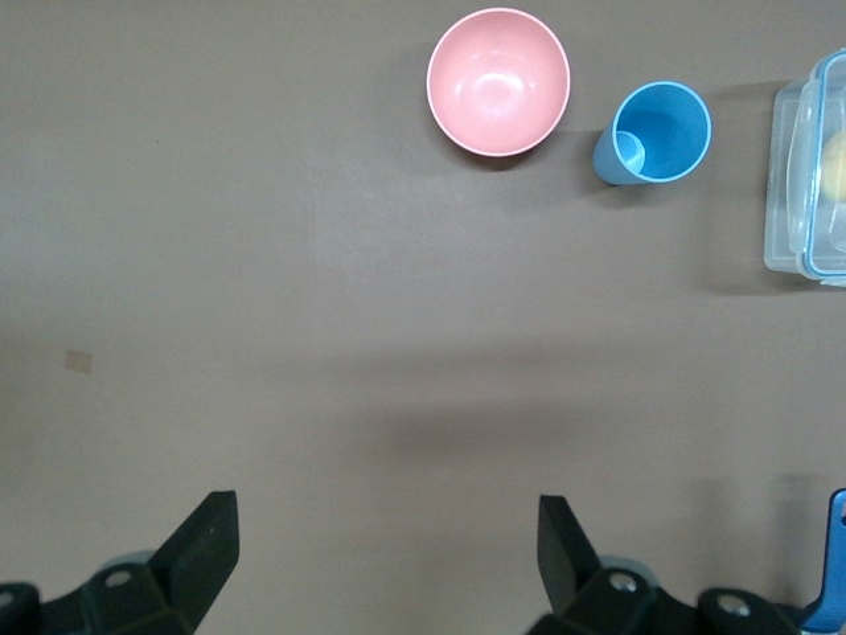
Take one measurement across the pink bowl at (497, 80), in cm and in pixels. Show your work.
Physical size ≈ 13.4 cm
Edges: (427, 82), (569, 82)
Size in pixels = 569 - 427 = 142 px
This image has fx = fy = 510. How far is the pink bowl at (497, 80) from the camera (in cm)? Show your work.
Depth = focal length * physical size / size in pixels = 510 * 13.4 / 142 = 48.1 cm
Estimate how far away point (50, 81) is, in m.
0.544
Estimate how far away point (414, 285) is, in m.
0.556
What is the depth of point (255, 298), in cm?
56.2
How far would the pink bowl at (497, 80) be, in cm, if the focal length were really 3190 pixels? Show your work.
Depth = focal length * physical size / size in pixels = 3190 * 13.4 / 142 = 301.0 cm
